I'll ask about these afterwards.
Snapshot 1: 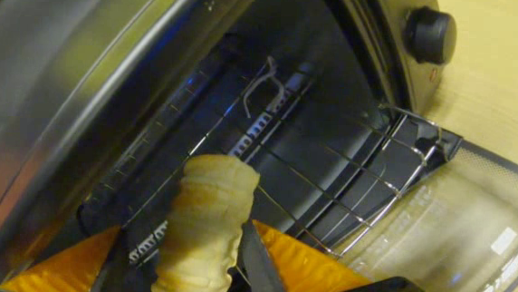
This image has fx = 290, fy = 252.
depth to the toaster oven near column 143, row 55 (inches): 2
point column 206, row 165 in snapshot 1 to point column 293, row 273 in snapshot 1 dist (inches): 3
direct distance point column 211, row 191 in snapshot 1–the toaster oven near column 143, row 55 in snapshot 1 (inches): 4
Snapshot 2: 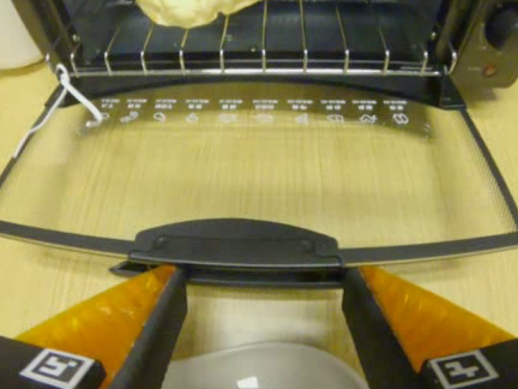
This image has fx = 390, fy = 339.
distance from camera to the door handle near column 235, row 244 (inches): 6
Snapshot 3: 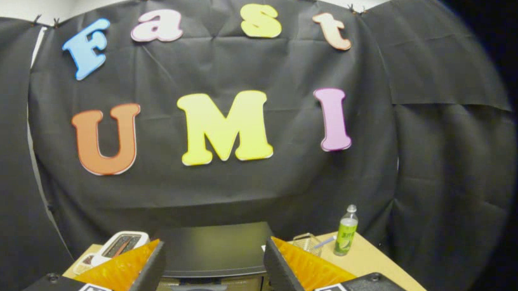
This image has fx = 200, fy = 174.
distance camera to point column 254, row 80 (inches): 33
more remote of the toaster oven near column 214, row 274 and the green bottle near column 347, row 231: green bottle
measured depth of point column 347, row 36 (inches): 36
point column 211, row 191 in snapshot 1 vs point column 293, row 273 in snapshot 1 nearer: point column 293, row 273 in snapshot 1
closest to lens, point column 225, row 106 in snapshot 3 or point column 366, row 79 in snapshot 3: point column 225, row 106 in snapshot 3
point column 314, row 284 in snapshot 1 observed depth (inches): 4
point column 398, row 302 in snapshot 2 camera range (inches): 5
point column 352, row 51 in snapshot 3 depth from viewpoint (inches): 36
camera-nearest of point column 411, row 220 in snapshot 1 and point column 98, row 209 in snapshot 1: point column 411, row 220 in snapshot 1
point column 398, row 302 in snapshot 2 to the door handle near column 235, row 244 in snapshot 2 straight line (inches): 3
